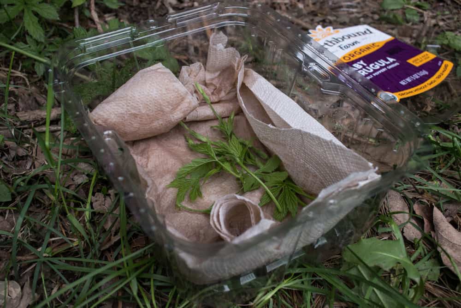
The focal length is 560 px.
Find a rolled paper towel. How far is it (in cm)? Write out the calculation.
Location: (145, 105)
Opposite edges: (94, 123), (187, 90)
Apparent size = √((187 - 94)² + (123 - 90)²) = 99 px
Physical size ≈ 6.7 cm
Distance from the camera = focal length · physical size / apparent size = 560 · 6.7 / 99 = 37.9 cm
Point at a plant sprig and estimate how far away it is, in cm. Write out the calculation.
Location: (236, 166)
Opposite edges: (187, 144), (312, 198)
Apparent size = √((312 - 187)² + (198 - 144)²) = 136 px
Physical size ≈ 9.2 cm
Distance from the camera = focal length · physical size / apparent size = 560 · 9.2 / 136 = 37.9 cm
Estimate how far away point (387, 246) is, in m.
0.364
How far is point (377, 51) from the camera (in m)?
0.482
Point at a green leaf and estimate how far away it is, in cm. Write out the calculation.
Location: (380, 255)
Opposite edges: (347, 247), (417, 269)
Apparent size = √((417 - 347)² + (269 - 247)²) = 73 px
Physical size ≈ 4.7 cm
Distance from the camera = focal length · physical size / apparent size = 560 · 4.7 / 73 = 36.1 cm
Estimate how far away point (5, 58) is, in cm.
46.7
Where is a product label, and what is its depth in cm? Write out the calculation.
Location: (385, 59)
Opposite edges: (310, 30), (440, 81)
Apparent size = √((440 - 310)² + (81 - 30)²) = 140 px
Physical size ≈ 11.9 cm
Distance from the camera = focal length · physical size / apparent size = 560 · 11.9 / 140 = 47.6 cm
